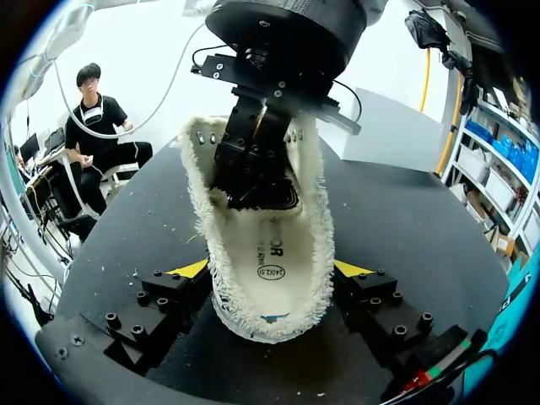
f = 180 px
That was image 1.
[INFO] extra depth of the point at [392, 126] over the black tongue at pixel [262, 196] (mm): 123
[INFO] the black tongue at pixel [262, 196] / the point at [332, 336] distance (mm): 118
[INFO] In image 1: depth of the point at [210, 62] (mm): 93
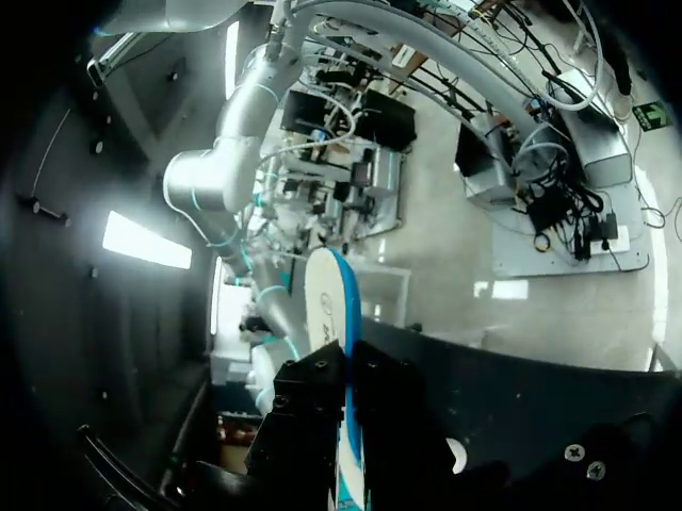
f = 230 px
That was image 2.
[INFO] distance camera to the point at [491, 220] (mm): 1023
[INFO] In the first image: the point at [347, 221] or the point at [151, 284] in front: point at [151, 284]
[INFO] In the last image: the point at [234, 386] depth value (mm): 1564
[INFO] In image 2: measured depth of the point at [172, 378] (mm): 3435
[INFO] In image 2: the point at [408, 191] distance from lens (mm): 1861
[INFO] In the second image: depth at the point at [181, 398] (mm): 3242
